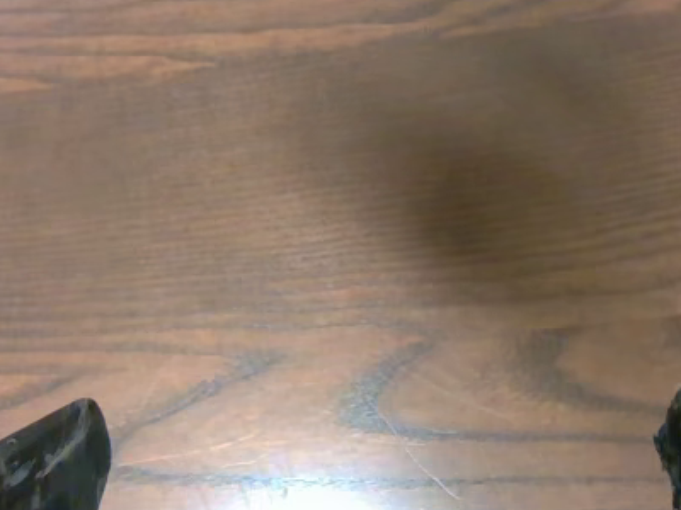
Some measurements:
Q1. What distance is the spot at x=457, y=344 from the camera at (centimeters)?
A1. 29.1 cm

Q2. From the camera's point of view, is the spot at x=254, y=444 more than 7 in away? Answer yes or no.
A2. yes

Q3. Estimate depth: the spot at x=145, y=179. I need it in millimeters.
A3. 334 mm

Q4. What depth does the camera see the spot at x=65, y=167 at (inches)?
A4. 13.5 in

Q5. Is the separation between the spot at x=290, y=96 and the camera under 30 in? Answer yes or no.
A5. yes

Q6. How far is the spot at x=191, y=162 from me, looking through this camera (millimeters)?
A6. 333 mm

